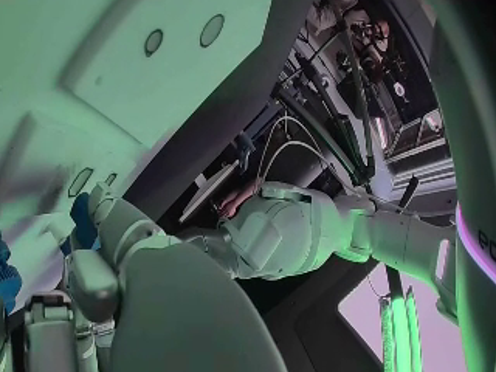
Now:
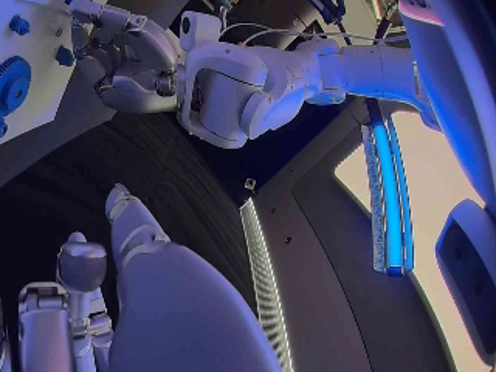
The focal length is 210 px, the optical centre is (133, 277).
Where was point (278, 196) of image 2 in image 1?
[280, 331]
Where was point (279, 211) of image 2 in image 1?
[280, 345]
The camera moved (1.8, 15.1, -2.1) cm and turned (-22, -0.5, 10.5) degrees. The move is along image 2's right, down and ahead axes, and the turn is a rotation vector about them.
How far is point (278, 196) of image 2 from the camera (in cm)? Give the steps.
Same point in image 1: (280, 331)
Lens distortion: too large to triangulate
Estimated depth ~ 235.3 cm
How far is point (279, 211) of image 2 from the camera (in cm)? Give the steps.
Same point in image 1: (280, 345)
Lens distortion: too large to triangulate
Estimated depth ~ 220.8 cm
